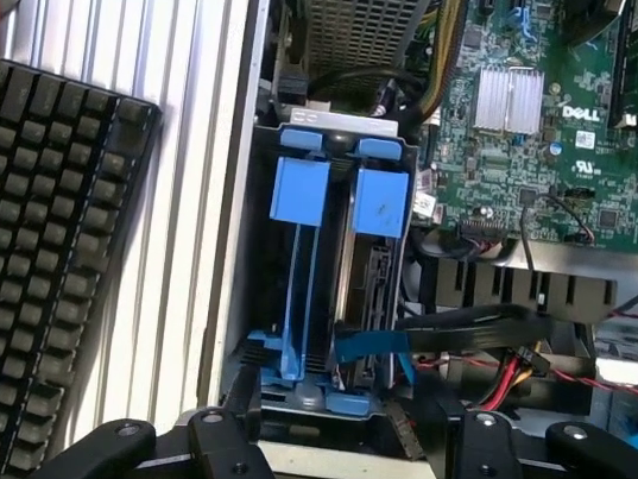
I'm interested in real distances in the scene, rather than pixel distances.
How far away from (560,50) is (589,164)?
8.4 centimetres

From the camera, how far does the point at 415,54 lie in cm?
33.0

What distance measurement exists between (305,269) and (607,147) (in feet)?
0.822

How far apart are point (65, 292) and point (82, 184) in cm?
7.6

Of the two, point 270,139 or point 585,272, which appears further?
point 585,272

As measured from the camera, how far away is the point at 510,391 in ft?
0.817

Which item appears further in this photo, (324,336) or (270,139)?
(324,336)

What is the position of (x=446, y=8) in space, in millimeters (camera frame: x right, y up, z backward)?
(69, 125, -253)

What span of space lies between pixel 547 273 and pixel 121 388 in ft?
1.014

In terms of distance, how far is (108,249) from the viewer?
330mm

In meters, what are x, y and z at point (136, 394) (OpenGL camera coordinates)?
(-0.141, -0.119, -0.355)

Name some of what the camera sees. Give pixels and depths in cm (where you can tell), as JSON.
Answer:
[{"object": "vented power supply", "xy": [361, 21], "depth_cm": 22.0}, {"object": "disk", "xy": [366, 291], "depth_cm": 20.1}, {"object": "black keyboard", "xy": [19, 279], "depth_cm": 31.7}, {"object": "green motherboard", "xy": [564, 88], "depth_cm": 33.6}, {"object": "black flat cable", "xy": [481, 328]}, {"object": "blue drive cage", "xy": [315, 395], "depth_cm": 20.9}]

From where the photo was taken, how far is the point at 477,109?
1.062ft

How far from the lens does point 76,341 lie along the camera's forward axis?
0.323 meters

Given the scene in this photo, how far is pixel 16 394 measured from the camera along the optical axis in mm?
311

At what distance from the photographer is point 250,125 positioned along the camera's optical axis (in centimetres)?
18.0

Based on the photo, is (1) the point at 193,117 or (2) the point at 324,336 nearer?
(2) the point at 324,336

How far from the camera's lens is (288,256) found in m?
0.224
